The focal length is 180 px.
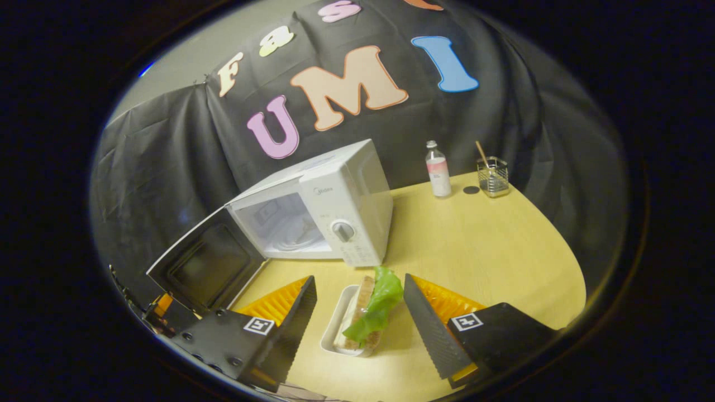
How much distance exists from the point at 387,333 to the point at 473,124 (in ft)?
2.170

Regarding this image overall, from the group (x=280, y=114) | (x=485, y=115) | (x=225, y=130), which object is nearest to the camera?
(x=485, y=115)

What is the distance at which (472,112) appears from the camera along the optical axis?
41.7 cm

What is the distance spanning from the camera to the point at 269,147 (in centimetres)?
70.5

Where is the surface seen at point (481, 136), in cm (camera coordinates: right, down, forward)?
(41.3, -26.2, 45.4)

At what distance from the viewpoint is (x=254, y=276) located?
1.475 feet

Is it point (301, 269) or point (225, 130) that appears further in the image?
point (225, 130)

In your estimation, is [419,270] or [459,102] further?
[459,102]

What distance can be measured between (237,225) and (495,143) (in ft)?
2.924

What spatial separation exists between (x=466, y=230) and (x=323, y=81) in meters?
0.679

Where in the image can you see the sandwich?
(371,304)

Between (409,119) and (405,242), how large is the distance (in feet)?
1.406

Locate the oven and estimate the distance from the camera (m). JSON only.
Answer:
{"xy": [335, 206], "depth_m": 0.287}

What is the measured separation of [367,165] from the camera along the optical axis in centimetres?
38.3

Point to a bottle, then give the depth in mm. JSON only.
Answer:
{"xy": [437, 169], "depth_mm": 441}

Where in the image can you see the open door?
(204, 268)

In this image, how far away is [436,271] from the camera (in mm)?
274

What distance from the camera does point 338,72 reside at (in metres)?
0.453

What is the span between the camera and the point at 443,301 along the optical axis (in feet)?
0.301

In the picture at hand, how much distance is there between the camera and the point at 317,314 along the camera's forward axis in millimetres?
277

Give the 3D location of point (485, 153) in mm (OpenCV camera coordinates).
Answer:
(444, -205, 483)
